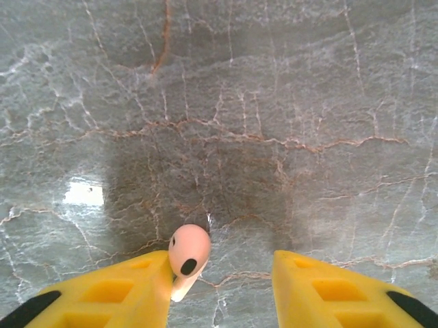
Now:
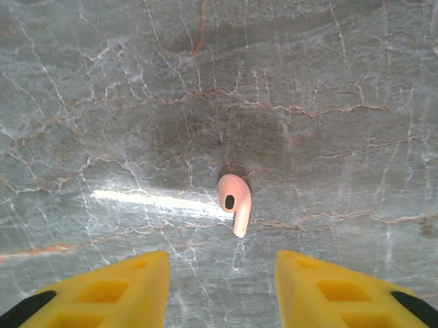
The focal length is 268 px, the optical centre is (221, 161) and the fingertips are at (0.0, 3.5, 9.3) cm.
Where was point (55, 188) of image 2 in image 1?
out of view
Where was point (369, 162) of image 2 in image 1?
[378, 203]
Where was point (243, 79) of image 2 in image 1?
[226, 104]
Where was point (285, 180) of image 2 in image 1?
[278, 227]
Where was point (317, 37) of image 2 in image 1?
[326, 50]
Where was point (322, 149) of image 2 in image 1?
[324, 190]
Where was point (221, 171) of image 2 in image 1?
[196, 220]
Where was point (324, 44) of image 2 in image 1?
[334, 59]
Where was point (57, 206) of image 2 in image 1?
out of view
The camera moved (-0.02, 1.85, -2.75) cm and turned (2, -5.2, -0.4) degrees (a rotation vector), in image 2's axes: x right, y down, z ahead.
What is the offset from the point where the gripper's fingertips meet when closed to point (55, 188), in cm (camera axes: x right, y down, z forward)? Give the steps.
In image 1: out of view, so can't triangulate
Depth by eye ≈ 11.8 cm
Right of the camera = (x - centre x) × depth / focal length = (55 - 221) × 11.8 / 268 = -7.3 cm
Down from the camera = (y - centre y) × depth / focal length = (188 - 161) × 11.8 / 268 = 1.2 cm
Offset = (right, down, depth) - fingertips = (-7.3, 1.2, 11.8) - (0.0, 3.5, 9.3) = (-7.3, -2.3, 2.5) cm
Between the fingers? no
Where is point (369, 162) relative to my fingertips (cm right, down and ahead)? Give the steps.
In image 1: (378, 203)
Lens distortion: small
Corrected for the turn = (378, 203) rotated by (-2, 5.2, 0.4) degrees = (413, 217)
Disparity in y = 217 - 162 = 55 px
Pixels from centre = 217 - 161 = 56 px
Depth = (focal length × move down - pixels from centre × move ahead) / disparity = (268 × 1.85 - 56 × (-2.75)) / 55 = (495.8 - (-154)) / 55 = 649.8 / 55 = 11.8 cm
Right of the camera = (x - centre x) × depth / focal length = (369 - 221) × 11.8 / 268 = 6.5 cm
Down from the camera = (y - centre y) × depth / focal length = (162 - 161) × 11.8 / 268 = 0.0 cm
Offset = (right, down, depth) - fingertips = (6.5, 0.0, 11.8) - (0.0, 3.5, 9.3) = (6.5, -3.5, 2.5) cm
Between the fingers? no
